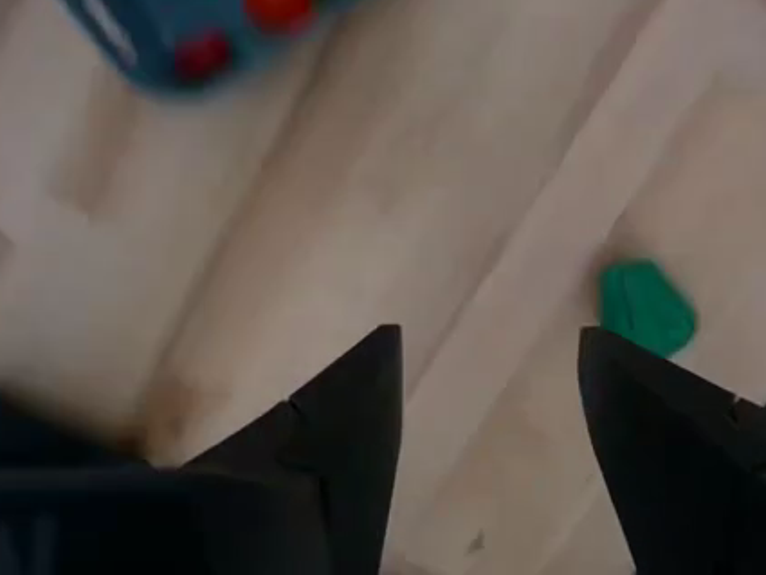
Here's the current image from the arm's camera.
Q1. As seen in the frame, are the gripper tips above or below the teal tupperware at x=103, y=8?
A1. Below

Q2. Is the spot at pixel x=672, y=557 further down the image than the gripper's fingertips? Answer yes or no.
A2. Yes

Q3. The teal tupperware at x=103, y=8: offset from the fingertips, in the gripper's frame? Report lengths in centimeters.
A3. left 15.8; up 7.1; forward 17.8

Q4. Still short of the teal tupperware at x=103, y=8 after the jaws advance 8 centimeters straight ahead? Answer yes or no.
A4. Yes

